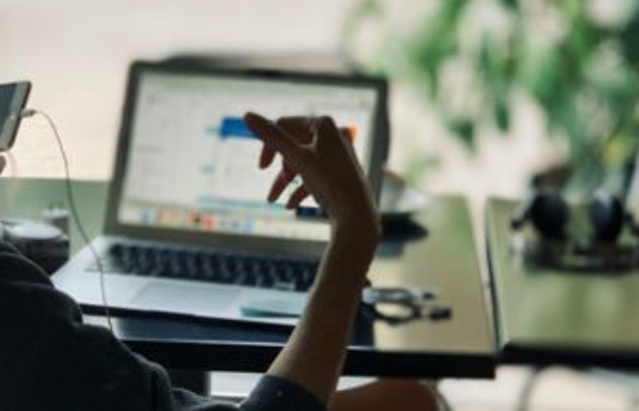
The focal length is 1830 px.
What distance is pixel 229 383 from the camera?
244 cm

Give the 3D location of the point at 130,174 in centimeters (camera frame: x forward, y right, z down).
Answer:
(231, -24, -4)

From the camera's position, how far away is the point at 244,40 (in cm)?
694

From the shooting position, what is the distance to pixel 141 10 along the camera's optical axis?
24.5 feet

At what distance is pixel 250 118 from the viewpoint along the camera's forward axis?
1732 millimetres

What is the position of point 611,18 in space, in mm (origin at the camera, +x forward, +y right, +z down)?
(3865, 610, -392)

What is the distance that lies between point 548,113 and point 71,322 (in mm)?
2468

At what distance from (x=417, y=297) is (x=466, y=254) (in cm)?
25

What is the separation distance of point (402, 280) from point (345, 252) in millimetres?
524

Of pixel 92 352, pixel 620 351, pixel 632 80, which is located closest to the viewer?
pixel 92 352

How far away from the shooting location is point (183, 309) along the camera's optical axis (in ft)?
6.63

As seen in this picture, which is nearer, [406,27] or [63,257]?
[63,257]

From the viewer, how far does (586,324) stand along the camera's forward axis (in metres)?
2.06

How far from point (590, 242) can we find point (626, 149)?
1615 millimetres

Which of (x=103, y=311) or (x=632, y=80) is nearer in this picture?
(x=103, y=311)

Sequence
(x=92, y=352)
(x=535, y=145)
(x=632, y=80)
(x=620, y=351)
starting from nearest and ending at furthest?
(x=92, y=352) → (x=620, y=351) → (x=632, y=80) → (x=535, y=145)

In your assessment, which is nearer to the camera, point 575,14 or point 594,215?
point 594,215

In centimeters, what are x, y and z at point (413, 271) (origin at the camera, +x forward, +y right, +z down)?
(225, 11, 8)

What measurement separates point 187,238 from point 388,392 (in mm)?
336

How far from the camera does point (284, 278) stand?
7.06 feet

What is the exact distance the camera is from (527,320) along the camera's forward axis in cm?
206

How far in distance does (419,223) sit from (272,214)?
0.28 meters

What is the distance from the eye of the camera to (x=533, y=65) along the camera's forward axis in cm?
382
